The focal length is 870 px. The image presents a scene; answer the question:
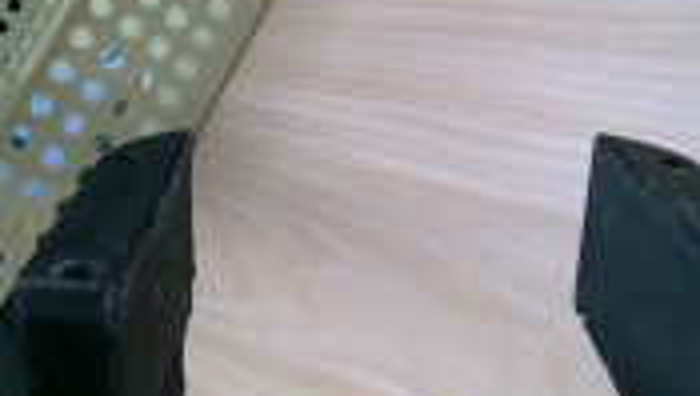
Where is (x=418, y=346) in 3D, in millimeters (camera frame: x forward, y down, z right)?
(252, 41, 19)

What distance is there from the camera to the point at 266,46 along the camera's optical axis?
0.373 meters

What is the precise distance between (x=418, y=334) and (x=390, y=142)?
72 millimetres

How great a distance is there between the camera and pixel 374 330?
26.4 cm

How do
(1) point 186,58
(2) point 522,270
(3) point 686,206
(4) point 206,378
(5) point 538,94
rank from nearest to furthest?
(3) point 686,206 < (2) point 522,270 < (5) point 538,94 < (4) point 206,378 < (1) point 186,58

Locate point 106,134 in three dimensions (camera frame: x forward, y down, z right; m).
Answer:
(0.345, -0.026, -0.099)

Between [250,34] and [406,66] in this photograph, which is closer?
[406,66]

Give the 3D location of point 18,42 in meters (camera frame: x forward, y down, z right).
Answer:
(0.504, -0.093, -0.199)

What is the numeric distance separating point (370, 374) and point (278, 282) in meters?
0.058

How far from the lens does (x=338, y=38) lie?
34.3cm

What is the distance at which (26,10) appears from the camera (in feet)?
1.647

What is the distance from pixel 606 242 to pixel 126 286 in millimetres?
55

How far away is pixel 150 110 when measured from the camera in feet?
1.164

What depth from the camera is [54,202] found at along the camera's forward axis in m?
0.336

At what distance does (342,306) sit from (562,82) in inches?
3.79

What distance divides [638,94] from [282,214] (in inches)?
5.20

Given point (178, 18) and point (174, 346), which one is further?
point (178, 18)

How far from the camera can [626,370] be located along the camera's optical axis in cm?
9.5

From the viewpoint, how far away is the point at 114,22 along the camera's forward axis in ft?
1.100

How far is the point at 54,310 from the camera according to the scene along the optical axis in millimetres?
69

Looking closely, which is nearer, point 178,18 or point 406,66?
point 406,66

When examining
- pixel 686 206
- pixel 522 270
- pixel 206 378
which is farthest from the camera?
pixel 206 378

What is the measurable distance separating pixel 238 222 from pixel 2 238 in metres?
0.089
